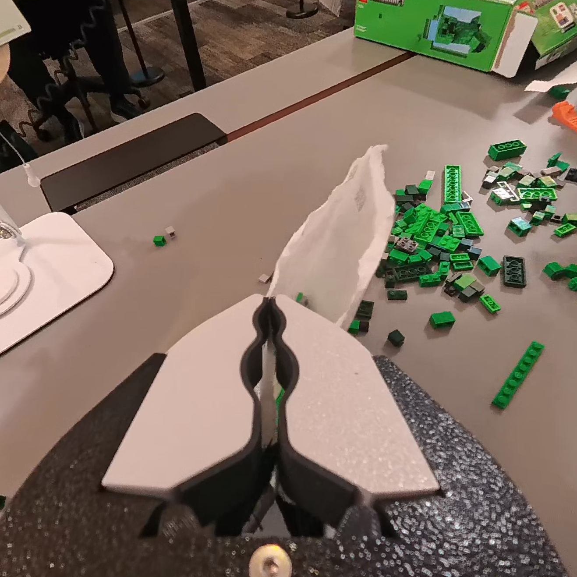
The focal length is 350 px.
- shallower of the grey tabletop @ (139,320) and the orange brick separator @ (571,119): grey tabletop
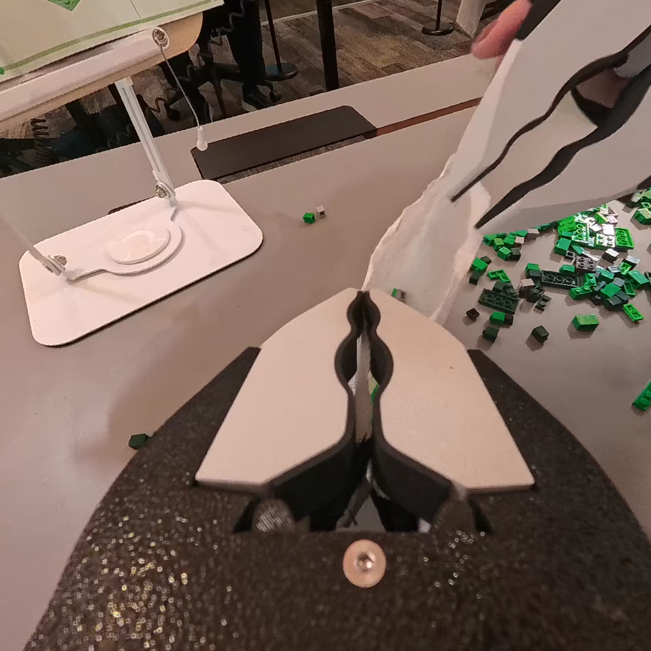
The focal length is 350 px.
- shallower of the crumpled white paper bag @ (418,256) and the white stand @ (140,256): crumpled white paper bag
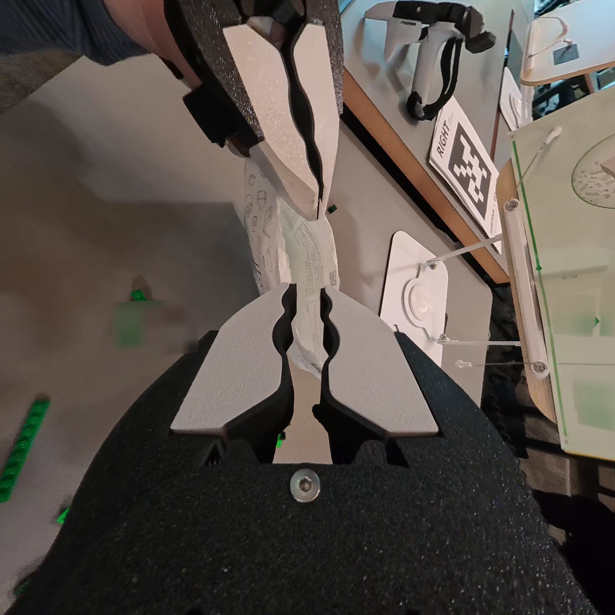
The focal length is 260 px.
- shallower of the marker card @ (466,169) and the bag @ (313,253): bag
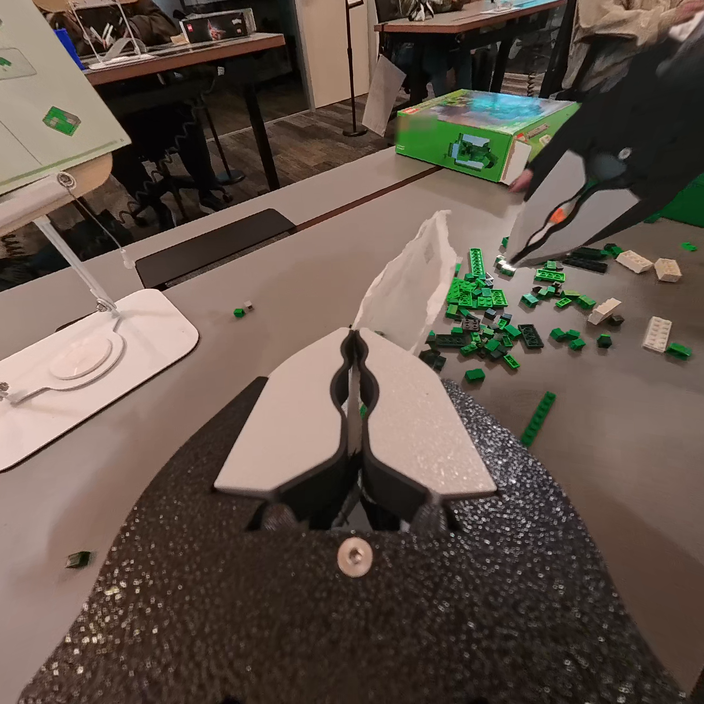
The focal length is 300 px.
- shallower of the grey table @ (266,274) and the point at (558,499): point at (558,499)
